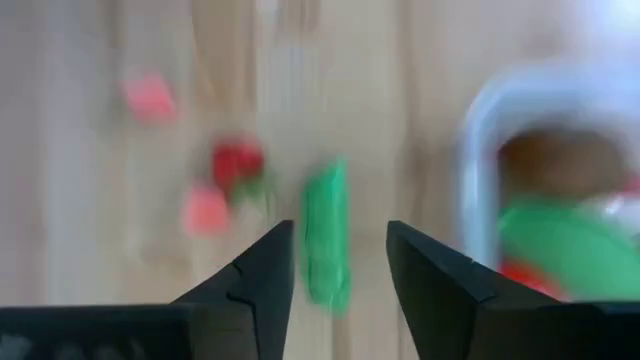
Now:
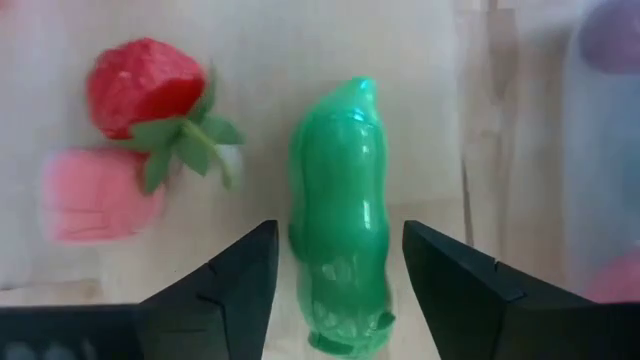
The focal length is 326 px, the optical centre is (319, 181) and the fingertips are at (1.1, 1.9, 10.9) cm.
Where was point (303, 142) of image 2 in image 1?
[308, 193]
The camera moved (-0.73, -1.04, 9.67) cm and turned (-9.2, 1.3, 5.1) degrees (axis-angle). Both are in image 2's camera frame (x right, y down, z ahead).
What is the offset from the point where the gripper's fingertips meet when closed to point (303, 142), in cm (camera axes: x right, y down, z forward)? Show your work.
In image 1: (308, 193)
Lens distortion: small
Without the rotation = (308, 193) rotated by (9.2, -1.3, -5.1) degrees = (299, 142)
Shift in x = 299 - 303 = -4 px, too small to triangulate
Depth ≈ 9.0 cm
Right of the camera = (x - centre x) · depth / focal length = (303 - 319) · 9.0 / 326 = -0.4 cm
Down from the camera = (y - centre y) · depth / focal length = (142 - 181) · 9.0 / 326 = -1.1 cm
From the fingertips = (right, down, depth) - fingertips = (-0.4, -1.1, 9.0) - (1.1, 1.9, 10.9) = (-1.5, -3.0, -1.9) cm
Between the fingers? no
